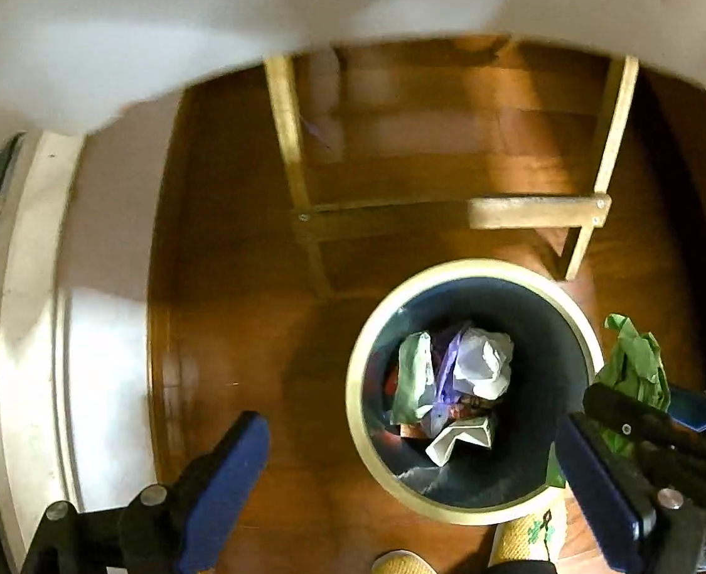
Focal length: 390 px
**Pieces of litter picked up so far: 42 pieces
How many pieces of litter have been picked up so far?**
So far, 42 pieces of litter have been picked up.

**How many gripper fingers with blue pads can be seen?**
Two gripper fingers with blue pads can be seen.

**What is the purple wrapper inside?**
The purple wrapper is inside the round bin.

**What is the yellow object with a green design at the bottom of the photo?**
A shoe or slipper

**What depth would a depth sensor at the camera report for the spot at pixel (524,279) (cm)?**
around 33.1cm

